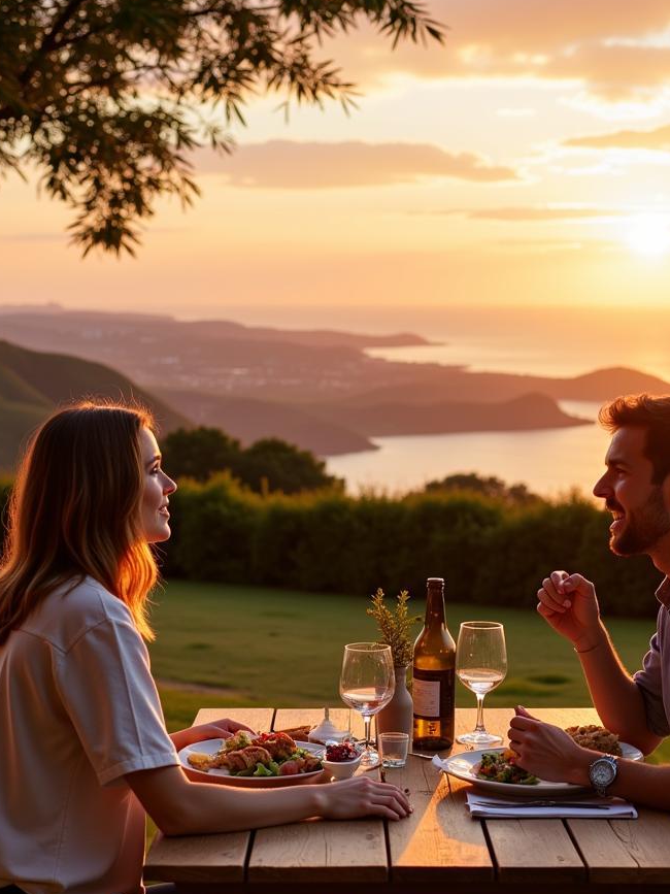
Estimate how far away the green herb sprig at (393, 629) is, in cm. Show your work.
Endpoints: (376, 590), (411, 663)
Physical size ≈ 19.8 cm
Size in the image = √((411 − 376)² + (663 − 590)²) = 81 px
Focal length ≈ 1260 px
Depth = focal length × physical size / size in the image = 1260 × 19.8 / 81 = 308.0 cm
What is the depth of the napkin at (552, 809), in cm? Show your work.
Endpoints: (466, 805), (637, 815)
Physical size ≈ 36.4 cm
Size in the image = √((637 − 466)² + (815 − 805)²) = 171 px
Depth = focal length × physical size / size in the image = 1260 × 36.4 / 171 = 268.2 cm
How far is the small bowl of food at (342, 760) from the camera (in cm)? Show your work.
Endpoints: (343, 741), (343, 779)
Physical size ≈ 8.5 cm
Size in the image = 779 − 741 = 38 px
Depth = focal length × physical size / size in the image = 1260 × 8.5 / 38 = 281.8 cm
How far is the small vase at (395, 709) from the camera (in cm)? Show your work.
Endpoints: (399, 667), (397, 732)
Physical size ≈ 16.4 cm
Size in the image = √((399 − 397)² + (732 − 667)²) = 65 px
Depth = focal length × physical size / size in the image = 1260 × 16.4 / 65 = 317.9 cm
